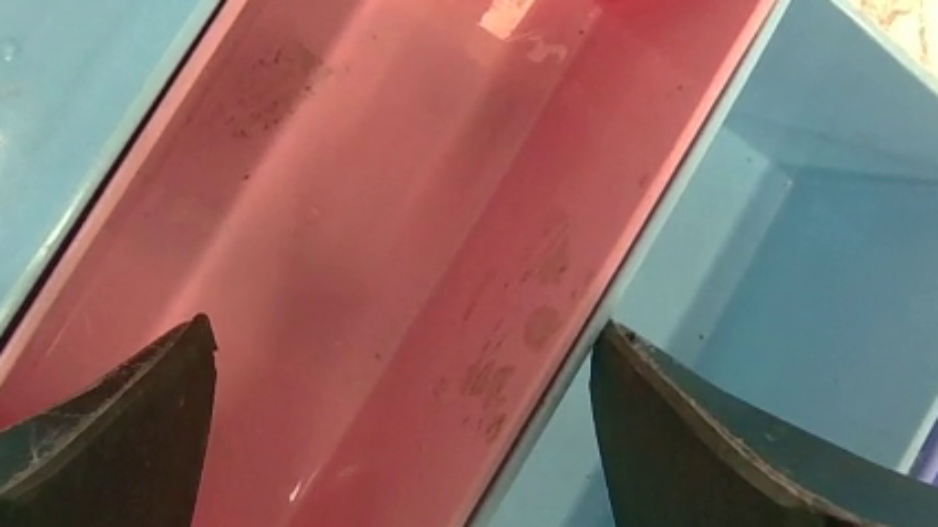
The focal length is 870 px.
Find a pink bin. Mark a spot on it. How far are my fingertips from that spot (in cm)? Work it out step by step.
Where the fingertips would meet: pixel (398, 344), depth ≈ 14.9 cm
Pink bin: pixel (401, 167), depth ≈ 20.2 cm
Forward = object depth − fingertip depth = 20.2 − 14.9 = 5.3 cm
Right of the fingertips ≈ 0.0 cm
Down from the fingertips ≈ -3.4 cm
Total distance = √(forward² + right² + down²) = √(5.3² + 0.0² + (-3.4)²) = 6.3 cm
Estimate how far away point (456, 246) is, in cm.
20.6
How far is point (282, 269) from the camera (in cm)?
19.7
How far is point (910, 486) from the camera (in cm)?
7.9
